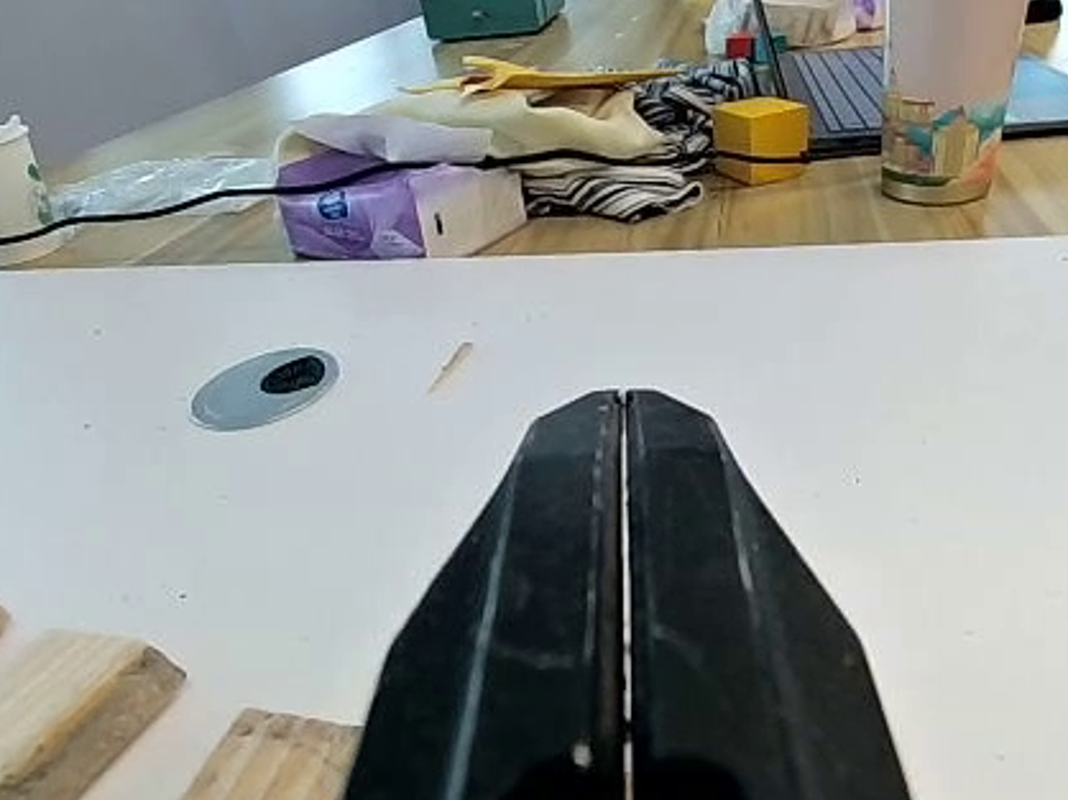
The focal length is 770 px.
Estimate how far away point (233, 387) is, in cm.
34.0
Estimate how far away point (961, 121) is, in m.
0.422
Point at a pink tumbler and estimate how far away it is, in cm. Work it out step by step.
Location: (959, 19)
Opposite edges: (888, 1), (1023, 30)
Apparent size = sqrt((1023 - 888)^2 + (30 - 1)^2) = 138 px
Real size ≈ 6.9 cm
Depth = focal length * real size / apparent size = 770 * 6.9 / 138 = 38.5 cm
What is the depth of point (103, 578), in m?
0.244
